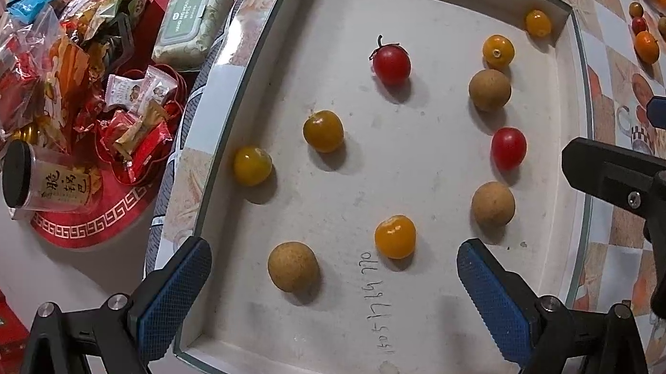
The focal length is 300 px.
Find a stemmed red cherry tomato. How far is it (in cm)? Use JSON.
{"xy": [392, 65], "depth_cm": 15.9}
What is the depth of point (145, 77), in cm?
34.8
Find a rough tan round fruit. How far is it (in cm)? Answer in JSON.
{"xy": [488, 87], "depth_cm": 15.0}
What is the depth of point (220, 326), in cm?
15.0
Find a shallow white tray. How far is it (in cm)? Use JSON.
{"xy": [389, 342], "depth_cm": 14.3}
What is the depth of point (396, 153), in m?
0.166
